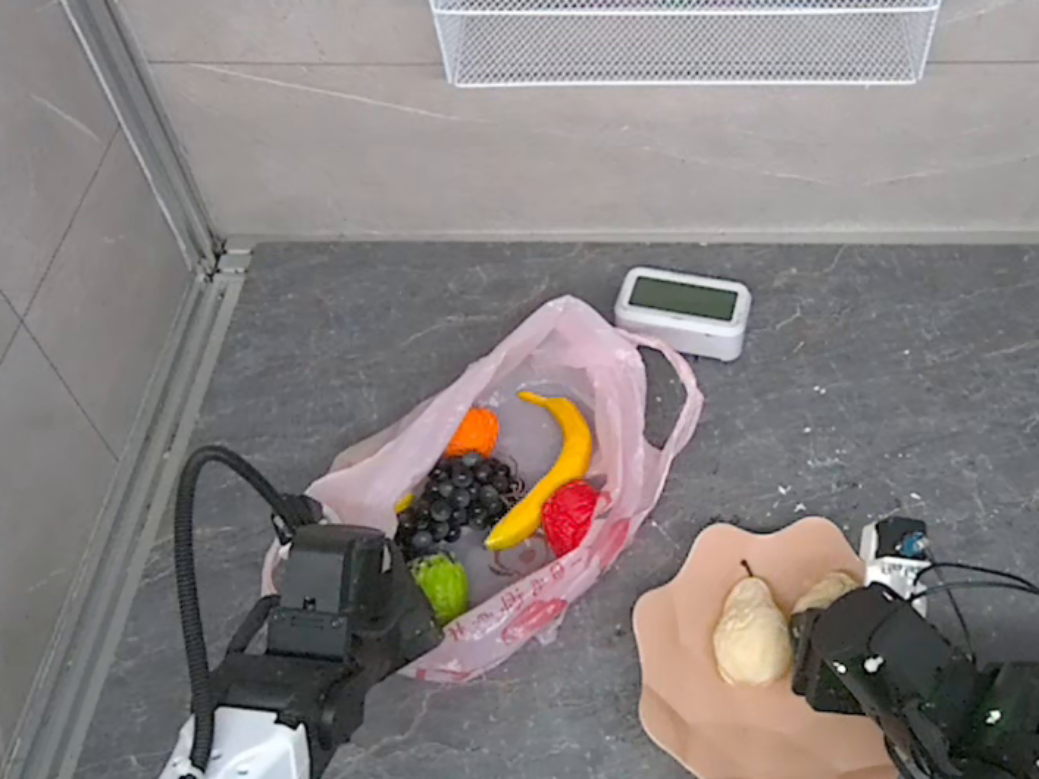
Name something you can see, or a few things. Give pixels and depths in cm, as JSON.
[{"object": "pink plastic shopping bag", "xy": [634, 404], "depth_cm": 94.8}, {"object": "red fake fruit", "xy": [565, 510], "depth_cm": 93.3}, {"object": "orange fake orange", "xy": [478, 434], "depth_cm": 100.6}, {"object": "green fake apple", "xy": [446, 582], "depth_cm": 89.4}, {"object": "yellow fake banana", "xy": [565, 472], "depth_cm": 100.0}, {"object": "white digital clock", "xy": [703, 316], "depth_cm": 110.6}]
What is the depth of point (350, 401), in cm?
109.5
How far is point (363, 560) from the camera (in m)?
0.687
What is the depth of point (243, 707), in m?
0.588
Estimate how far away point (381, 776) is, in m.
0.855
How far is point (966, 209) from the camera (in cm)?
123.7
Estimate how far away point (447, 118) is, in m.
1.143
